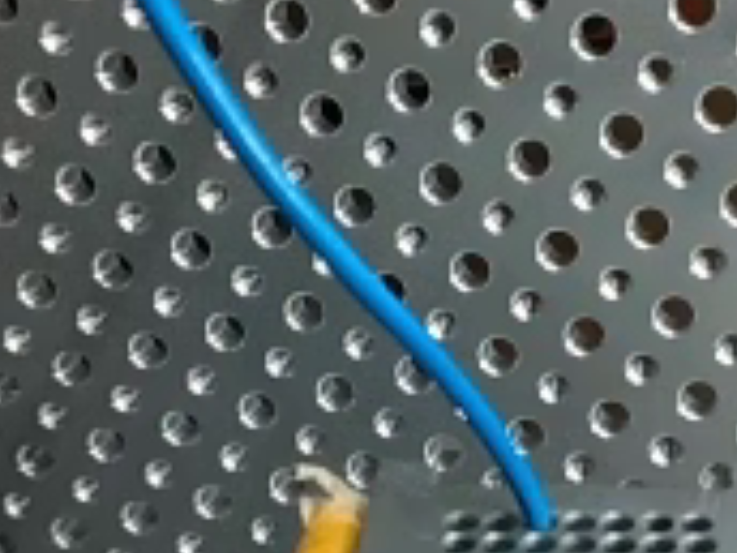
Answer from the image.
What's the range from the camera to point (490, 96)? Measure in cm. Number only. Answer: 26.4
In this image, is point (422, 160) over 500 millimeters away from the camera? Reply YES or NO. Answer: NO.
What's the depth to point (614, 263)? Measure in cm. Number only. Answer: 26.6
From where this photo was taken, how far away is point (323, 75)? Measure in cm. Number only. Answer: 27.3
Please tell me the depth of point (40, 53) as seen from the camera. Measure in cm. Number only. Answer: 29.1
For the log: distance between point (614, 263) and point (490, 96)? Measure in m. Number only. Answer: 0.043
